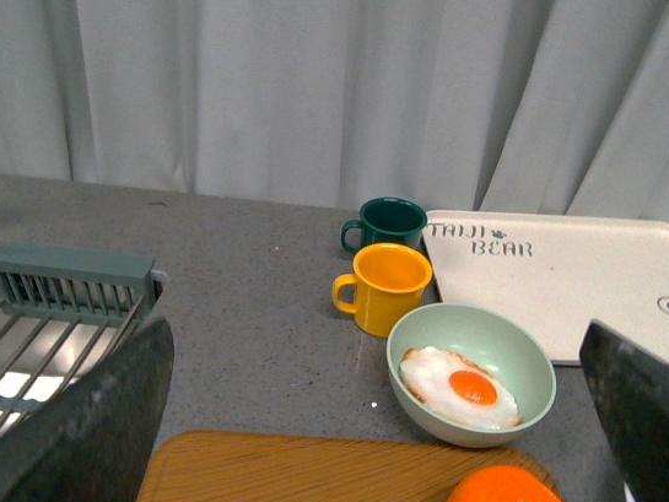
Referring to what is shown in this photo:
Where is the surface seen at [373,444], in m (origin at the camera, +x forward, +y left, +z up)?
(0.375, -0.030, -0.147)

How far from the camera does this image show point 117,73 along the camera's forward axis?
609 millimetres

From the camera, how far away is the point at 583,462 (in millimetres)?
394

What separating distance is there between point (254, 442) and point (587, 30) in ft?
1.774

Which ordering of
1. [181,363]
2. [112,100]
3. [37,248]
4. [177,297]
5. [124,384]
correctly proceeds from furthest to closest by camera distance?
[112,100], [37,248], [177,297], [181,363], [124,384]

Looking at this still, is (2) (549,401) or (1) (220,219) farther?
(1) (220,219)

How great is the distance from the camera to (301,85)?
602 mm

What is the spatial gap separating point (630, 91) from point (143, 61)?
587 millimetres

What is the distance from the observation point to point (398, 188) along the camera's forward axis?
67.9 centimetres

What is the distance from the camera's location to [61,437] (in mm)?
66

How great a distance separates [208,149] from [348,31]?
9.62 inches

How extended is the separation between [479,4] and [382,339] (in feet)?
1.235

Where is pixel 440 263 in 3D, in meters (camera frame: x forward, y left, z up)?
(0.604, -0.129, -0.015)

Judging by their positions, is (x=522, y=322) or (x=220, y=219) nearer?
(x=522, y=322)

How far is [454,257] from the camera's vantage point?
2.015 ft

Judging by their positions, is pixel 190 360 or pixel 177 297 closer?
pixel 190 360

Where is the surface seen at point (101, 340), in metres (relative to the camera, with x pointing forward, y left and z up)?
(0.535, 0.257, -0.098)

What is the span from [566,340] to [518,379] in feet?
0.409

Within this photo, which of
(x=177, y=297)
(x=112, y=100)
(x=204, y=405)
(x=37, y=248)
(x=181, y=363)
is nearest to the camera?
(x=204, y=405)

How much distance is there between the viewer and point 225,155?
0.671m

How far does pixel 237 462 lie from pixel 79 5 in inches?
20.98

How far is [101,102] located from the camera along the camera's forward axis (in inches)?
24.89

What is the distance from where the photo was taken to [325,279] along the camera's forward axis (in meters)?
0.567
